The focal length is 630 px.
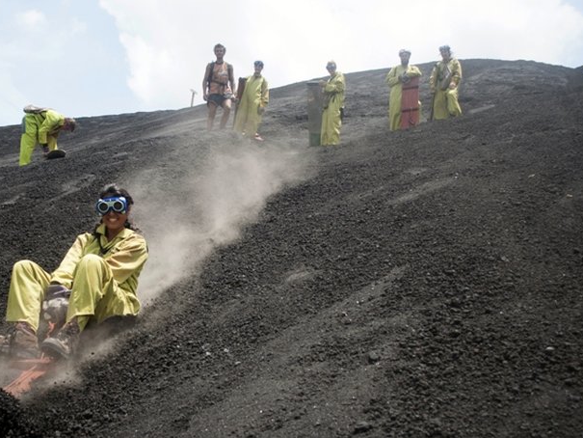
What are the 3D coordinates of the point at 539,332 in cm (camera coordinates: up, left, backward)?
(-63, -137, -363)

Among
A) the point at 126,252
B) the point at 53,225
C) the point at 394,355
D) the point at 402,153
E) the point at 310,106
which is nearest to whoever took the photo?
the point at 394,355

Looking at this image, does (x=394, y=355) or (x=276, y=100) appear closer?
(x=394, y=355)

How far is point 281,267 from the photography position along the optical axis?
5.67 m

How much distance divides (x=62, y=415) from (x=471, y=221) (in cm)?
365

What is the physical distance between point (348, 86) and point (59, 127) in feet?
43.1

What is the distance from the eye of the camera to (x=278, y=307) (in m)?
4.85

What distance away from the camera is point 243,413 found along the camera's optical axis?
3.43 meters

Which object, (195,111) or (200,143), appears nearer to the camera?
(200,143)

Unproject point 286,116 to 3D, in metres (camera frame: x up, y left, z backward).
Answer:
(2.61, 0.14, -16.12)

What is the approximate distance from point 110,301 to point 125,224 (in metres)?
0.77

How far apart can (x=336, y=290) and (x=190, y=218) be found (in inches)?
115

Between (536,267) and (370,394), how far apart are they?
1.76 m

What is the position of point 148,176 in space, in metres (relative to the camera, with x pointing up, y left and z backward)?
(0.59, 1.95, -8.46)

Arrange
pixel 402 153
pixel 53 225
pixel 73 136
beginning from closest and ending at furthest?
1. pixel 53 225
2. pixel 402 153
3. pixel 73 136

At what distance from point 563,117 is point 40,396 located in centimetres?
794

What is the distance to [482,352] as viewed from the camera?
353 cm

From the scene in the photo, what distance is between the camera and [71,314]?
430 centimetres

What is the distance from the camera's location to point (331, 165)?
8965 millimetres

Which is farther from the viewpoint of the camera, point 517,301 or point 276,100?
point 276,100

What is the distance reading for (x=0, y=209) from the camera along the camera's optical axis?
7.56 m

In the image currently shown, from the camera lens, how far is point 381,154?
9.07 meters

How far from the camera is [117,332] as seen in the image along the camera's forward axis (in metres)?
4.73
